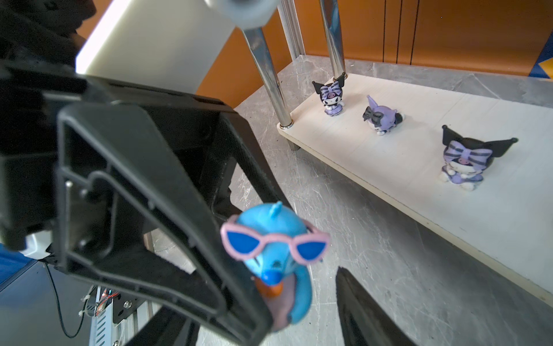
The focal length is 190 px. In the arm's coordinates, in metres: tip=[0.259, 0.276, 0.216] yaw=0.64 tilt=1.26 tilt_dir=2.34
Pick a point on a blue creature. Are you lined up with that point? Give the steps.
Blue creature: at (275, 260)
Where the gripper would land if it went straight down: (267, 278)
Offset right in the picture ≈ 0.018 m
Offset up in the picture ≈ -0.009 m, ignoring height (the point only appears above the landing spot because of the viewpoint)
Picture right, in the arm's axes = (cos(yaw), sin(yaw)) = (cos(0.64), sin(0.64)) = (0.802, 0.597)
Picture up, in the arm's axes = (-sin(yaw), cos(yaw)) = (-0.597, 0.802)
Move = offset right × picture right + offset up × picture up = 0.018 × (0.802, 0.597) + (-0.009) × (-0.597, 0.802) = (0.020, 0.004) m
Goal = tip + move = (0.259, 0.276) + (0.020, 0.004) = (0.279, 0.280) m
Length of the move = √(0.020² + 0.004²) = 0.02040 m
Lined up (within 0.02 m)? 0.02040 ≥ 0.02, so no
